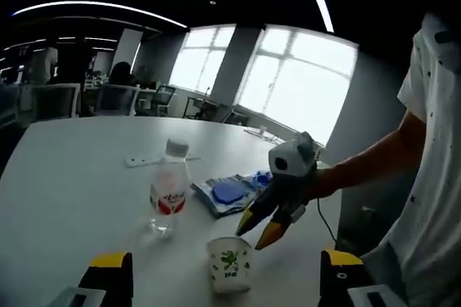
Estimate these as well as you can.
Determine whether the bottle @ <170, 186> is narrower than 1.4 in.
no
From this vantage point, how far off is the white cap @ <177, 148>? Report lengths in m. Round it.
0.22 m
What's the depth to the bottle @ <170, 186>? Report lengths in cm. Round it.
24 cm
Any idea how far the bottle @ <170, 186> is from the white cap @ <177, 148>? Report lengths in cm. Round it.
6 cm
